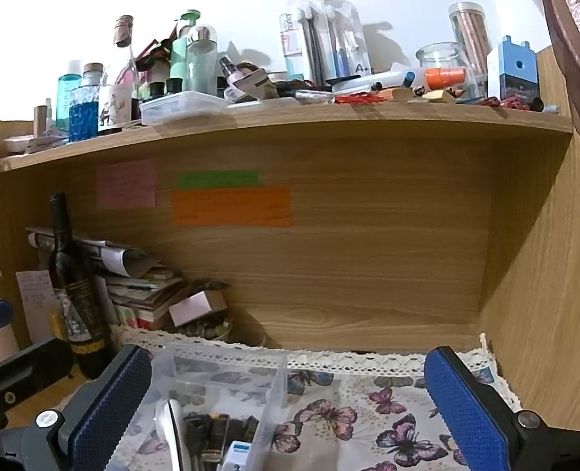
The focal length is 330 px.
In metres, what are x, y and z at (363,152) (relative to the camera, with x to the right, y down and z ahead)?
(0.108, -0.122, 0.462)

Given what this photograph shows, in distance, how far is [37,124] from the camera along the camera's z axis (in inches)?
14.15

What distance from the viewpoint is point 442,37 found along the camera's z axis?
0.410 meters

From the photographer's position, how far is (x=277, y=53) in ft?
1.527

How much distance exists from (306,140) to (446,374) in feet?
1.402

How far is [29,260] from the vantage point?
461mm

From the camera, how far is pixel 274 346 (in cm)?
55.1

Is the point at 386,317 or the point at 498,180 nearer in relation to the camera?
the point at 498,180

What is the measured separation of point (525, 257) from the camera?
1.052 ft

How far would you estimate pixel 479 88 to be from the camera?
31.8 centimetres

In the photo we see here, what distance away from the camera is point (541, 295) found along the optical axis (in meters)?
0.276

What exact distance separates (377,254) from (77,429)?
47.1cm

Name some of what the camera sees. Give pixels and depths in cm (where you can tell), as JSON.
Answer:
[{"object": "crowded wooden shelf", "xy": [295, 120], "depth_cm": 26.3}, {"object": "clear plastic bin", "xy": [274, 385]}, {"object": "dark wine bottle", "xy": [75, 295], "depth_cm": 39.1}]

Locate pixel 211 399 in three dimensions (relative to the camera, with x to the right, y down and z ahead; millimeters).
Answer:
(-104, 216, 386)

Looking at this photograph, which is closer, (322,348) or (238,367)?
(238,367)

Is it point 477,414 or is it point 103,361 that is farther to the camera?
point 103,361

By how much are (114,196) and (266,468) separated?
1.717 ft

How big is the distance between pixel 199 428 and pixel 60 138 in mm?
429
